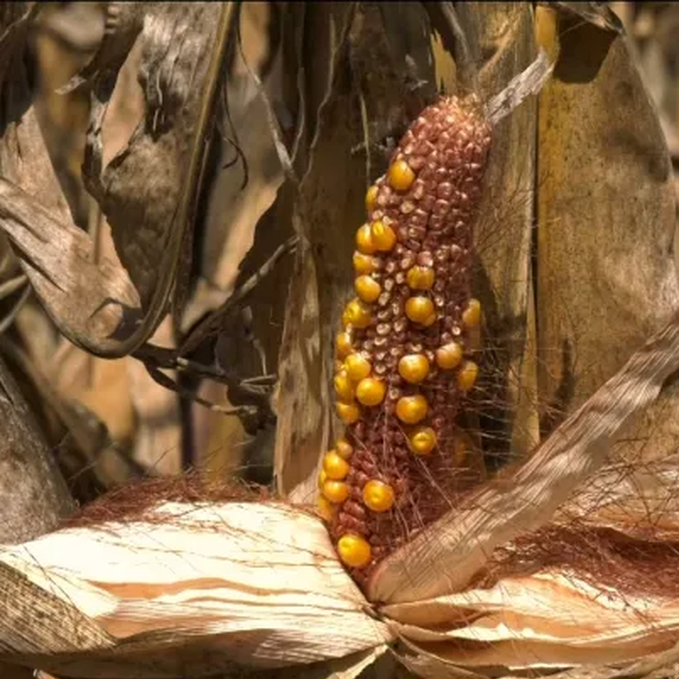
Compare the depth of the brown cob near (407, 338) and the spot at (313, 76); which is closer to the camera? The brown cob near (407, 338) is nearer the lens.
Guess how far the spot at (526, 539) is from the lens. That's 0.684 m.
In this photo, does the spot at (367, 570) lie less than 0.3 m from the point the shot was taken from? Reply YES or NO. NO
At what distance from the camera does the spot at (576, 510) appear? 0.686 m, roughly.
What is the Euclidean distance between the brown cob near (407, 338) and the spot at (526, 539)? Roughly 0.090 m.
